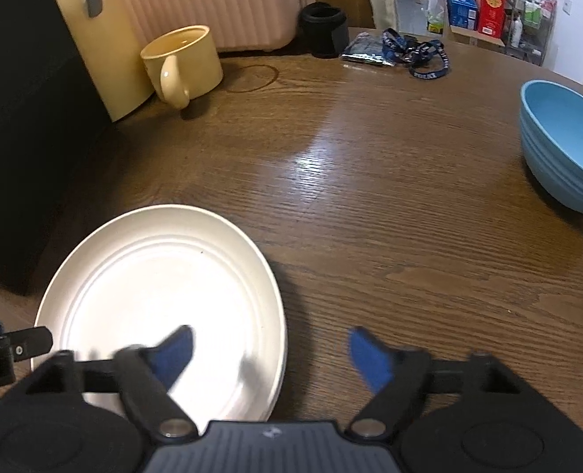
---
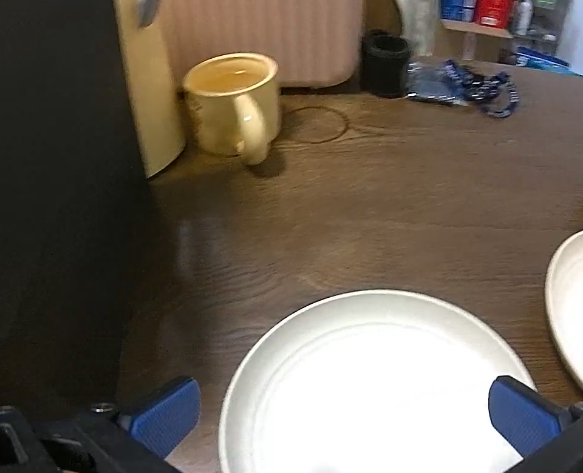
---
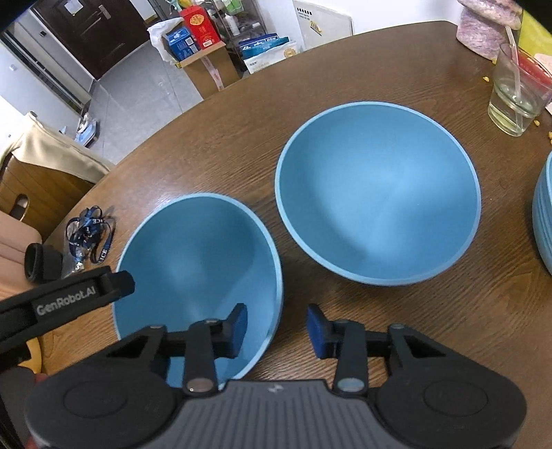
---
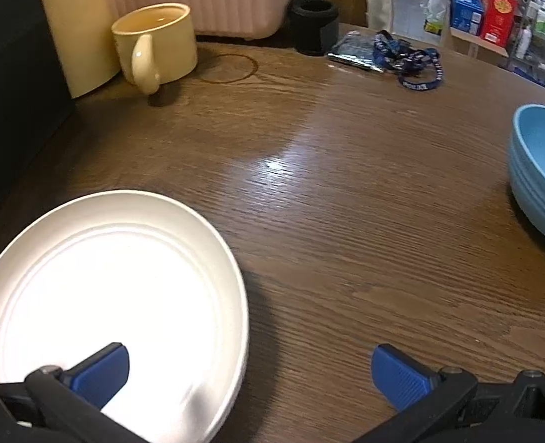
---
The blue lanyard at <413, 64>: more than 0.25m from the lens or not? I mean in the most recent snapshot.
yes
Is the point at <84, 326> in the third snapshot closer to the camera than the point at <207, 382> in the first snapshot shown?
no
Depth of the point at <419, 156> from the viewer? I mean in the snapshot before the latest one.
0.197m
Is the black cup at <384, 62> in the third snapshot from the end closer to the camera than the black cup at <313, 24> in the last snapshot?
no
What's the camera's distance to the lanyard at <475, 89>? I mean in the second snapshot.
0.550m
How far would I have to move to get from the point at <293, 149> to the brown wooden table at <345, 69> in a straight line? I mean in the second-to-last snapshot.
0.241m
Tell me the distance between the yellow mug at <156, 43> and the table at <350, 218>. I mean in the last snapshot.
0.293m
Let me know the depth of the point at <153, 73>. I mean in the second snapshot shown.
0.415m
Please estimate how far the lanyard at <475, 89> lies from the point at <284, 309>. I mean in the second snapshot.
0.407m
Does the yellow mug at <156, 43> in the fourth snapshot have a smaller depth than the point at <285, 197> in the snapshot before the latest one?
no
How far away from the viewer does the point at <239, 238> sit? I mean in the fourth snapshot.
0.288m
